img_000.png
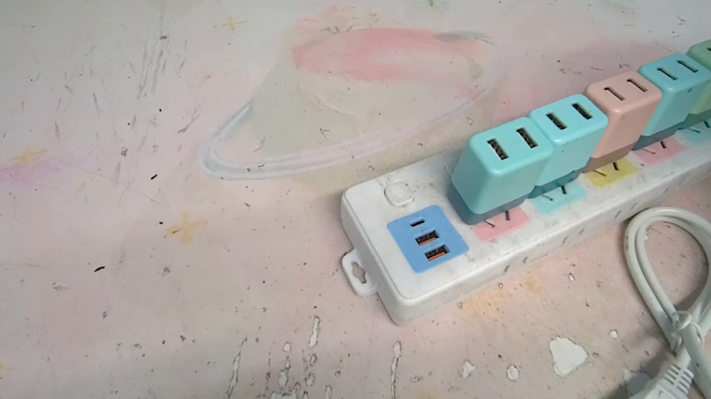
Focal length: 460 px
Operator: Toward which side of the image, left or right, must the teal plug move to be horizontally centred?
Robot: Left
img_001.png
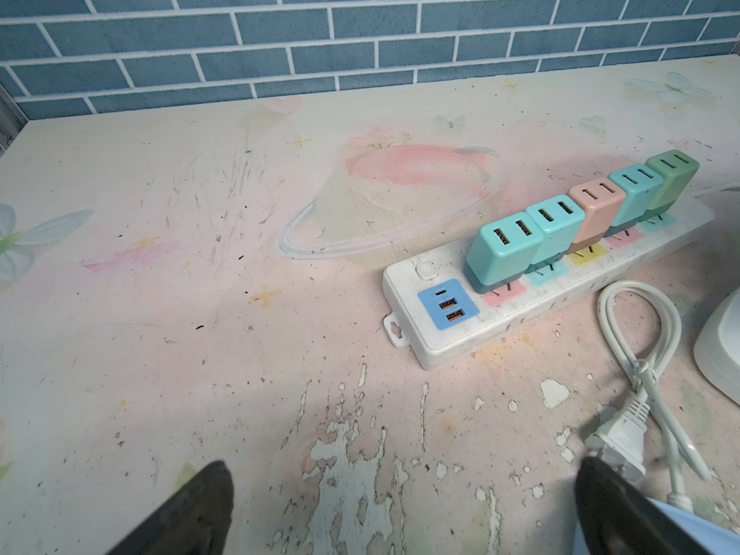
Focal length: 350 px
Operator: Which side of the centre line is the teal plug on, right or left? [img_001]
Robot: Right
